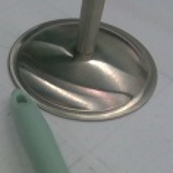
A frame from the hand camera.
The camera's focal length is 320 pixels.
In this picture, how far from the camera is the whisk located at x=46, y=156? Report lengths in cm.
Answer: That's 22.5 cm.
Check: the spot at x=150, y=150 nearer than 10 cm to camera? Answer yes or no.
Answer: No.
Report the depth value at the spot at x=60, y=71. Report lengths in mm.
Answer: The spot at x=60, y=71 sits about 312 mm away.
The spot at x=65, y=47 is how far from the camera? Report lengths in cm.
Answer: The spot at x=65, y=47 sits about 33.6 cm away.
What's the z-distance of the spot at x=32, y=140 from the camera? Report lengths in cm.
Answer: It's 23.7 cm away.
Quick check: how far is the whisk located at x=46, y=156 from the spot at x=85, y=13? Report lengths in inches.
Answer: My estimate is 5.3 in.
